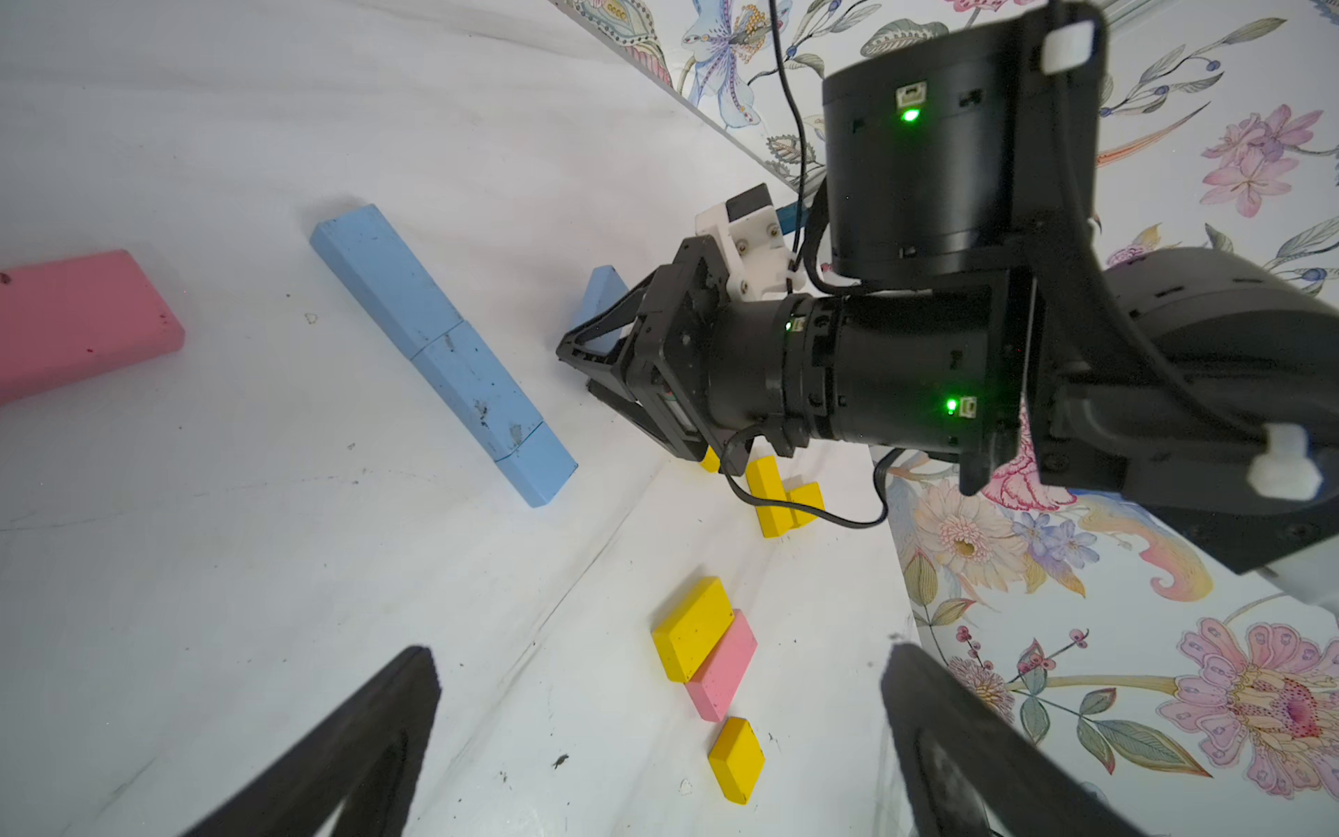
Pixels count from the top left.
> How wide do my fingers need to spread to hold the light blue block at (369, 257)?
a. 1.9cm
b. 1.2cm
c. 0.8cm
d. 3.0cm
d
